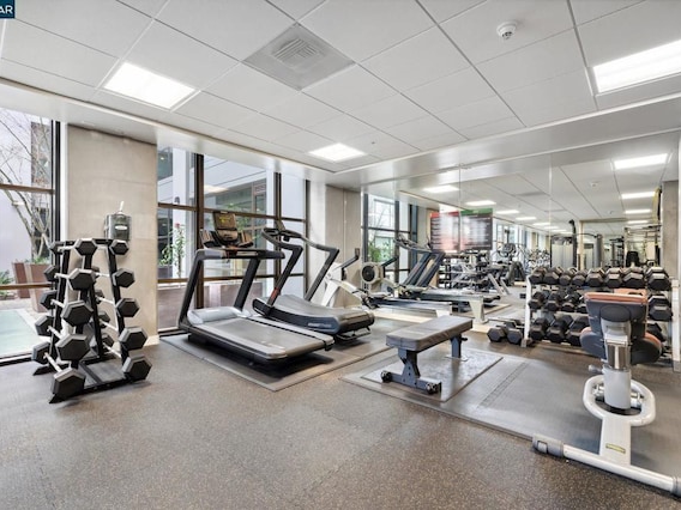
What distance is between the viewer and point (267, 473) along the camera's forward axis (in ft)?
6.54

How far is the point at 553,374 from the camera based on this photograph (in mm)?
3743

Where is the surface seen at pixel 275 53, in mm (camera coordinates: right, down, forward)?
(-554, -1692, 2886)

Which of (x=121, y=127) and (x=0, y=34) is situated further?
(x=121, y=127)

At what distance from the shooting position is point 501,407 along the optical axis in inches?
114

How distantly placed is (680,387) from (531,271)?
203 centimetres

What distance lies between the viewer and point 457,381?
11.3ft

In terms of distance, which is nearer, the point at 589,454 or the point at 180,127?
the point at 589,454

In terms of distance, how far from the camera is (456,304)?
7.63m

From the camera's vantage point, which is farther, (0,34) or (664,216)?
(664,216)

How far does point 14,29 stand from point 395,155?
4.63m

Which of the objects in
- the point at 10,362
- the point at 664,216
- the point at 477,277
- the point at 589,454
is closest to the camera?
the point at 589,454

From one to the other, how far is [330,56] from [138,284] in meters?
3.80

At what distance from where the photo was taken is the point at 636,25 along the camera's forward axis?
2.60 m

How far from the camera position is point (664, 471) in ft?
6.95

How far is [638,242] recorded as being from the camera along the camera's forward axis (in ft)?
18.4

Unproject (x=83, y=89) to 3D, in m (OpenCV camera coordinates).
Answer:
(-2.56, -1.65, 3.33)

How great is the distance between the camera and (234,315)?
5.01 m

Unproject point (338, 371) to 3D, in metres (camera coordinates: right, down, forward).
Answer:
(-0.03, 1.25, 3.73)

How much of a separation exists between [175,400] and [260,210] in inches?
171

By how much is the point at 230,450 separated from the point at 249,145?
4219 millimetres

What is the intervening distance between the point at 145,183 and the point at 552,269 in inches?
227

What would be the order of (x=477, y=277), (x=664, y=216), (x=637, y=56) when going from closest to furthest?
1. (x=637, y=56)
2. (x=664, y=216)
3. (x=477, y=277)
